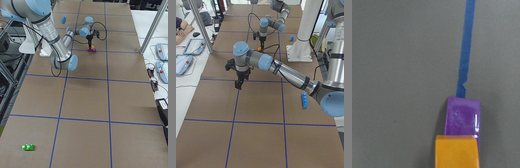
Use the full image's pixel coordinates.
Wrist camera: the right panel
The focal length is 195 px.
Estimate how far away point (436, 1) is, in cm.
21.2
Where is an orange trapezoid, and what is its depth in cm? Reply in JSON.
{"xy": [457, 161], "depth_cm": 14.7}
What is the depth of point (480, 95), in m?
0.204
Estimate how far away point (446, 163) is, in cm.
14.7
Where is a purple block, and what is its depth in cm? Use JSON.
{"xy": [462, 116], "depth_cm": 17.8}
